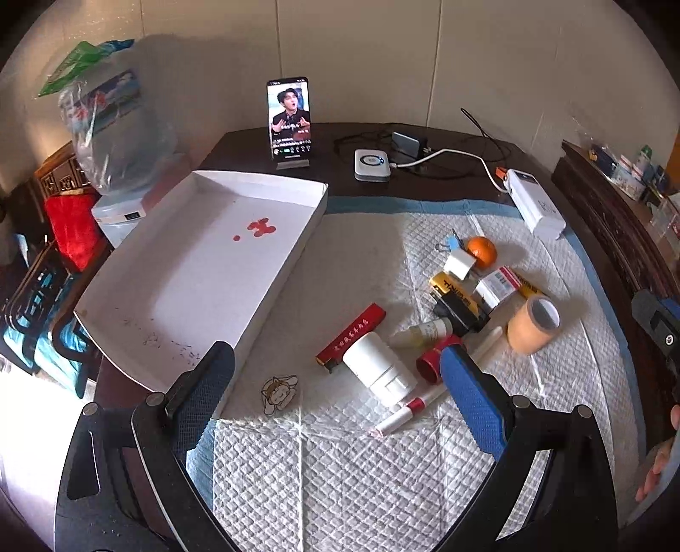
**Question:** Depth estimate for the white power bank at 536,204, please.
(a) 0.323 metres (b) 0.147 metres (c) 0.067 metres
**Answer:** a

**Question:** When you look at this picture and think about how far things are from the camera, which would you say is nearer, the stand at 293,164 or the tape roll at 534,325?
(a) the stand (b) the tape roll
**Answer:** b

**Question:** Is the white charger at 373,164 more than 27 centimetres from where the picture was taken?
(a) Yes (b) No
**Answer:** a

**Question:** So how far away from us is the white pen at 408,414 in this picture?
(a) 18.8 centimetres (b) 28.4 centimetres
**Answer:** a

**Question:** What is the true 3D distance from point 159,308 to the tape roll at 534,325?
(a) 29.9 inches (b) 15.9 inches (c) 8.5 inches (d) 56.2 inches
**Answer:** b

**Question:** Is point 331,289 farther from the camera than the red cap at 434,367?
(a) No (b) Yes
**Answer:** b

